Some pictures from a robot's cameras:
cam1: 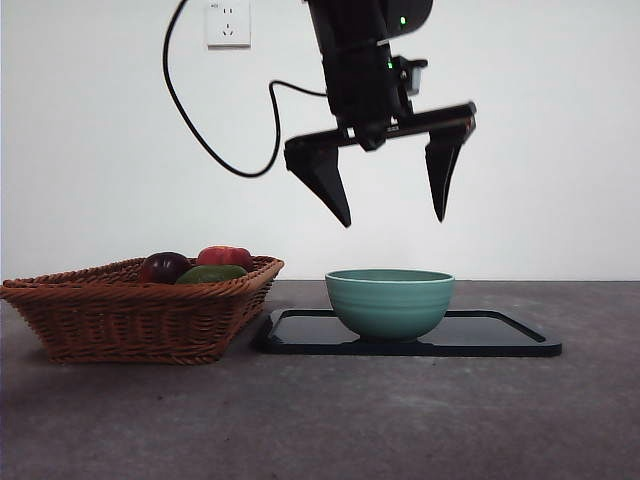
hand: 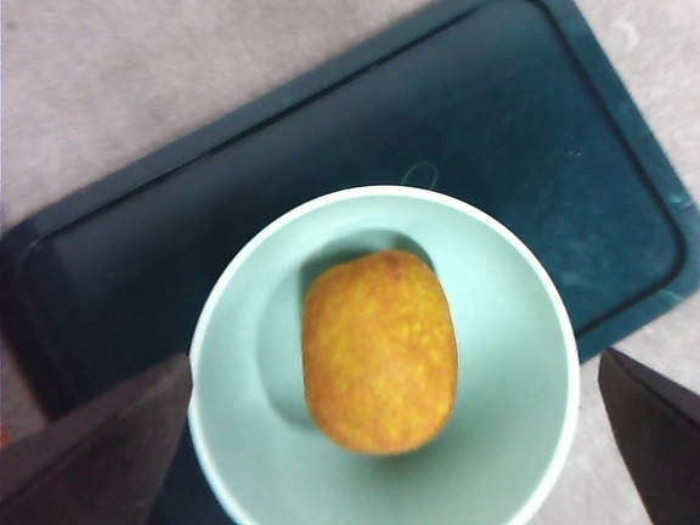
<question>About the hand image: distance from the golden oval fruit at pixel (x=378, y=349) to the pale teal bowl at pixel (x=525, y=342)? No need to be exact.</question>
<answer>5 centimetres</answer>
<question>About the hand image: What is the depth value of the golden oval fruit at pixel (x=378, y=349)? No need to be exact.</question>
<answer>19 centimetres</answer>
